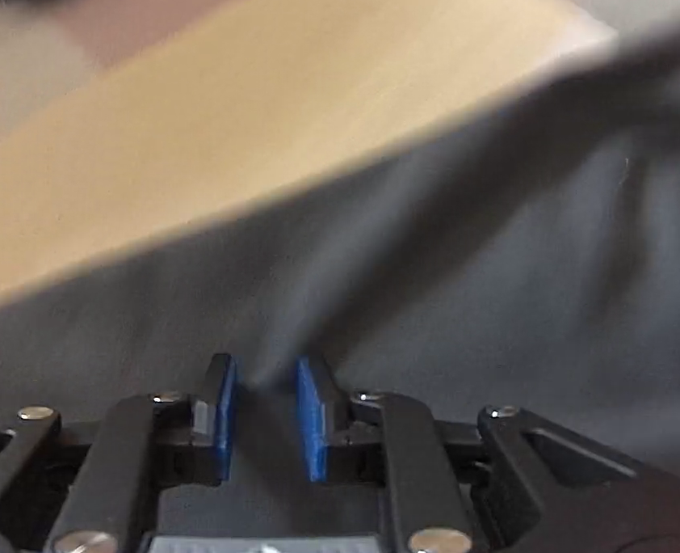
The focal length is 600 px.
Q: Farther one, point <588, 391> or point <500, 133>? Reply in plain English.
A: Point <500, 133> is further.
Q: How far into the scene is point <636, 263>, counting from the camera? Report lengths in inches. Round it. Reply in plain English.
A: Point <636, 263> sits about 7 in away.
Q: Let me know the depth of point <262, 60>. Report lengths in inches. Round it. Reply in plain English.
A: The camera is 9 in from point <262, 60>.
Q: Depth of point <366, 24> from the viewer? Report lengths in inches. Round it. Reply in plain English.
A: Depth: 9 in.
